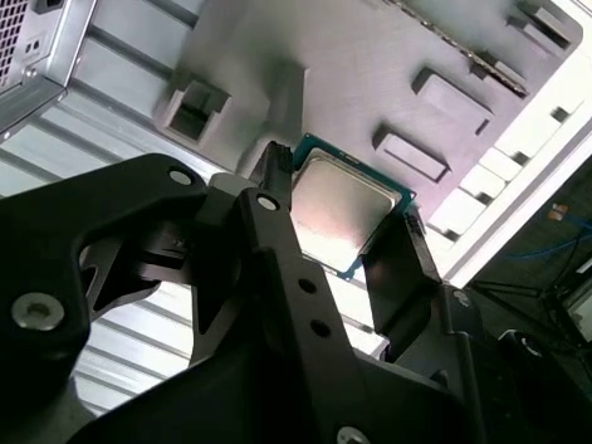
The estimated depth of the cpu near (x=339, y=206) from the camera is 0.15 m.
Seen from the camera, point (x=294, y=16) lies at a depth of 0.32 m.
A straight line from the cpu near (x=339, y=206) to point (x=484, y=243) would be 0.30 m long.
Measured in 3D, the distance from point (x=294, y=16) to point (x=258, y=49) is 0.03 m.
